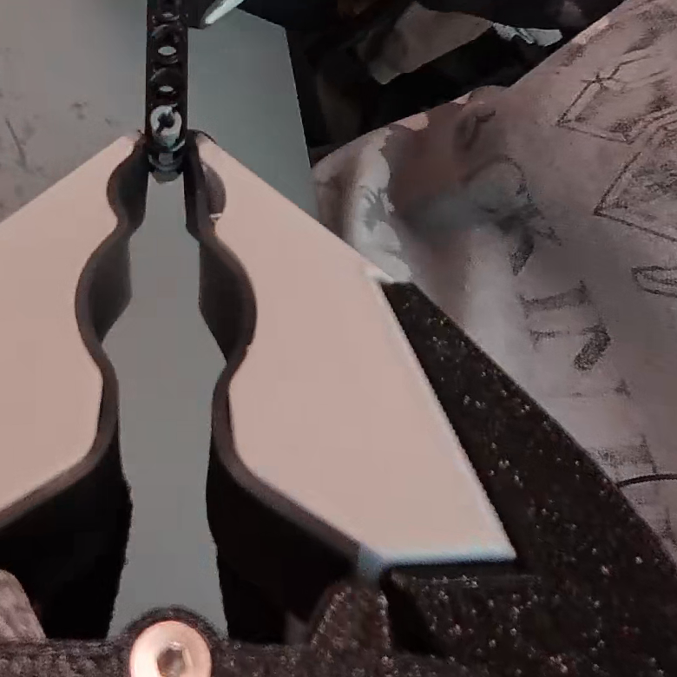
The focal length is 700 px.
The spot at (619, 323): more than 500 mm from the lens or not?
No
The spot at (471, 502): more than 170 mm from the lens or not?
No
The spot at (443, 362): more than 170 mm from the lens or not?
No
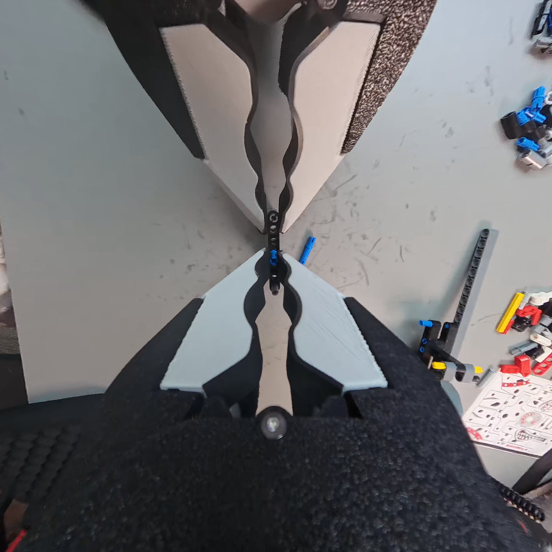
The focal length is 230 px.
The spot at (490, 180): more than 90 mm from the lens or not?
Yes
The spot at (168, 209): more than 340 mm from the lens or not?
No
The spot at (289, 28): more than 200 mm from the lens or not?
No
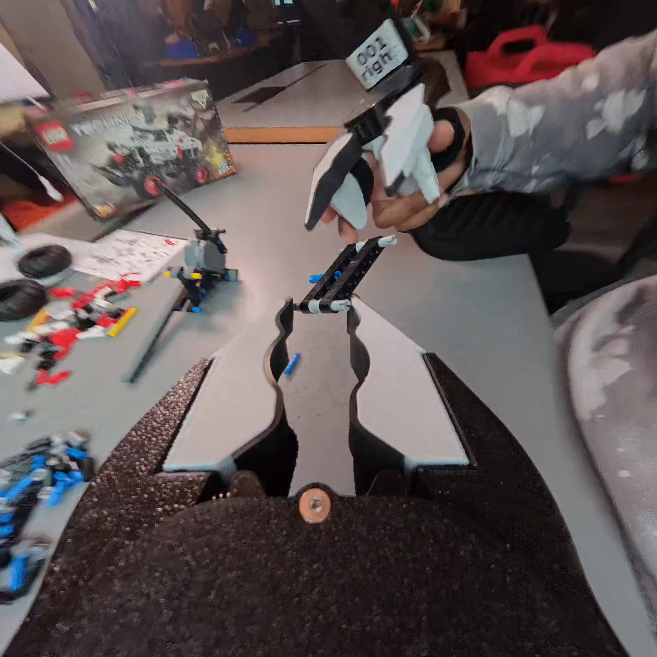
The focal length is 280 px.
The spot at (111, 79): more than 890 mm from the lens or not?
No
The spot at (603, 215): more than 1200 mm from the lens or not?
Yes
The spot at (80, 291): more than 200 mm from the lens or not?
Yes
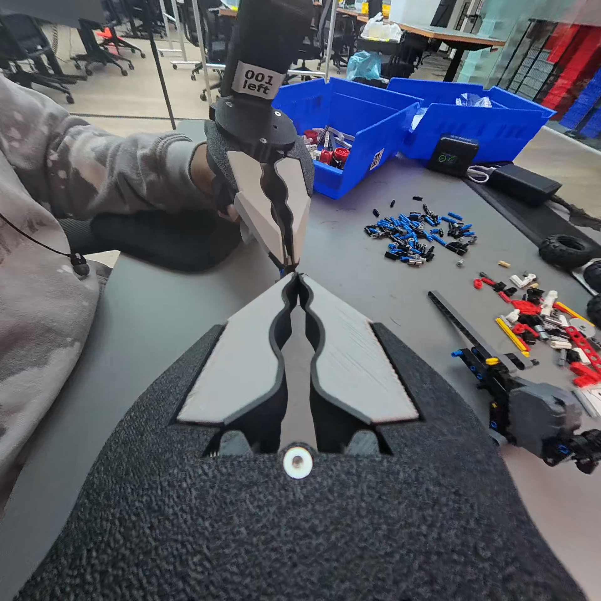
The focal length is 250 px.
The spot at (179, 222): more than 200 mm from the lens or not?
Yes
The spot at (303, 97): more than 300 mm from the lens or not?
Yes
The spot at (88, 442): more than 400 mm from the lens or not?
No
